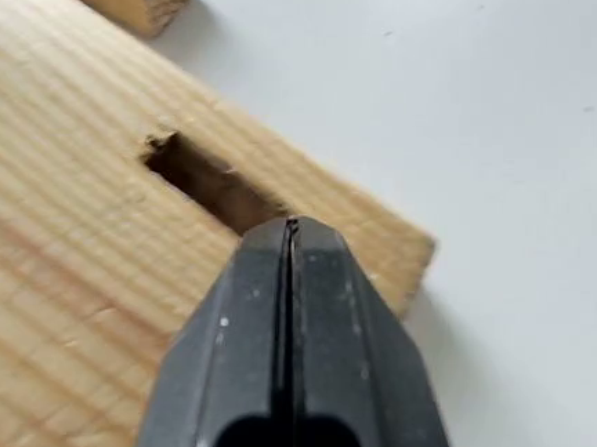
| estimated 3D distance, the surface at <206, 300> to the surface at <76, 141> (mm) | 52 |
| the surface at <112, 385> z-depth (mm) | 82 |
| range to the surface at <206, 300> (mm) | 84 |
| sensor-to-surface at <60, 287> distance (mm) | 88 |
